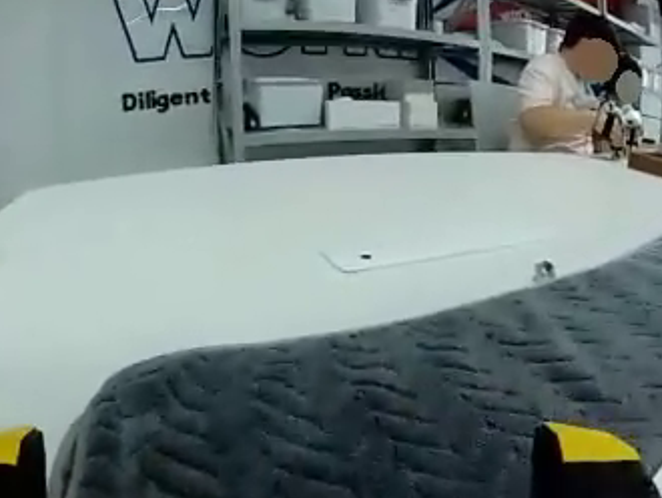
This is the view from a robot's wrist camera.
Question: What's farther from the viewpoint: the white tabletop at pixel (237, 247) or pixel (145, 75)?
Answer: That would be pixel (145, 75).

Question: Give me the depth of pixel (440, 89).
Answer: It's roughly 277.2 cm from the lens.

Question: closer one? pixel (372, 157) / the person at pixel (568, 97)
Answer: Pixel (372, 157) is closer to the camera.

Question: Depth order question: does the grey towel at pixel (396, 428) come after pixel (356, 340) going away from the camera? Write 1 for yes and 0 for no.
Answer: 0

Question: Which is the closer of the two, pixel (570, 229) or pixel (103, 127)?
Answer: Pixel (570, 229) is nearer the lens.

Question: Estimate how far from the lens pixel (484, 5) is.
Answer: I'd say 219.7 cm.

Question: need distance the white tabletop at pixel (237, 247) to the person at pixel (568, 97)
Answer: approx 144.1 cm

